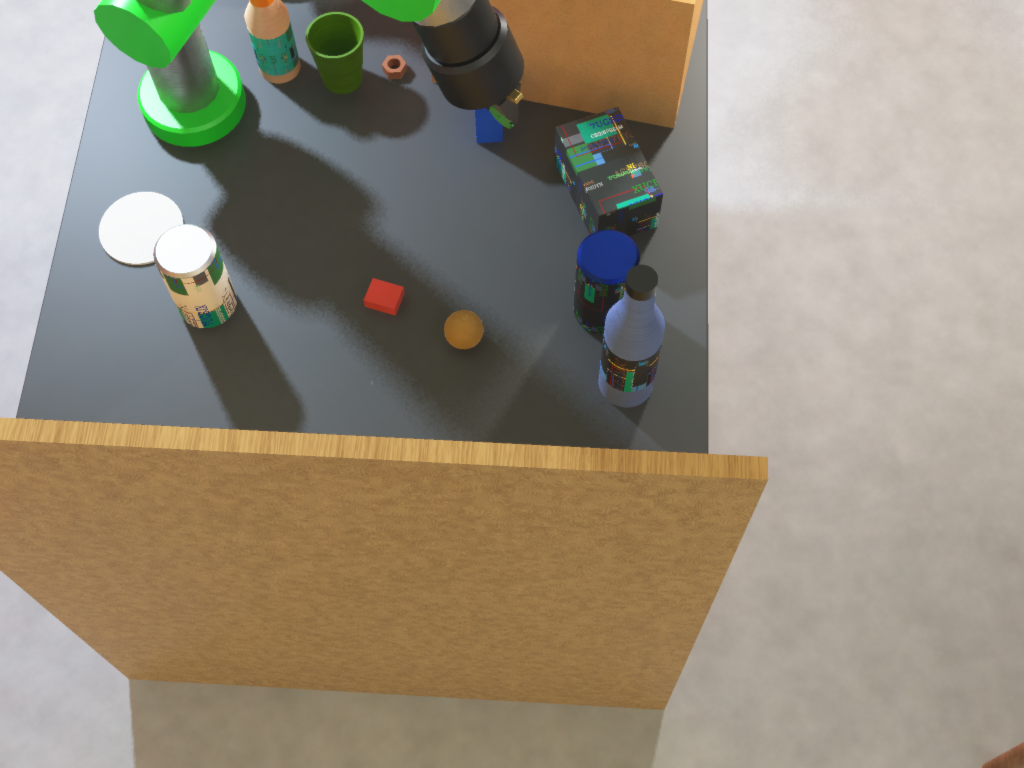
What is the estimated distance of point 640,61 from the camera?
1532mm

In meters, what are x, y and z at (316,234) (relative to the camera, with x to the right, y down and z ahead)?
(-0.226, -0.173, 1.571)

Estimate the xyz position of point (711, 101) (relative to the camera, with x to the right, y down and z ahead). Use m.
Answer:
(0.349, -0.495, 2.379)

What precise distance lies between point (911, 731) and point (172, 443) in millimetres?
1242

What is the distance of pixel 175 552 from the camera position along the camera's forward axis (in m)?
1.38

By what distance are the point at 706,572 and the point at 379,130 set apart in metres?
0.67

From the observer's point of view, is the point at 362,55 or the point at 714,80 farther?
the point at 714,80

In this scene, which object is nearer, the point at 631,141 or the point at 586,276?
the point at 586,276

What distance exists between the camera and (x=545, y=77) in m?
1.60

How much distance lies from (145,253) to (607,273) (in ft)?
1.78

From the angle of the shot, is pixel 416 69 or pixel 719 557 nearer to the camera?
pixel 719 557

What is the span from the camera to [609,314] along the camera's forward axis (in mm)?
1357

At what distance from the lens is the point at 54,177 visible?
2.33 meters

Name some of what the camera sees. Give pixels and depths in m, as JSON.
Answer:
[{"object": "box", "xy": [607, 174], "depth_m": 1.519}, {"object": "cup", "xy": [337, 42], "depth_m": 1.641}]

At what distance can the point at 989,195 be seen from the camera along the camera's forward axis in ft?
7.52

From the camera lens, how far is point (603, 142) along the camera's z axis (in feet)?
5.04

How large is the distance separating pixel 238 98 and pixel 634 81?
469 mm

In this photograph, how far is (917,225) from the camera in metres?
2.27
